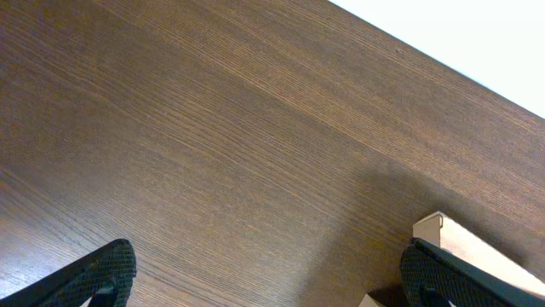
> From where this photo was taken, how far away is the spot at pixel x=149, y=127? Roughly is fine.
Looks like 34 cm.
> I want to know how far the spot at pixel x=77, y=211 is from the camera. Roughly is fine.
33 cm from the camera.
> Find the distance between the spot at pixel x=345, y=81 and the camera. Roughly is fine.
Depth: 37 cm.
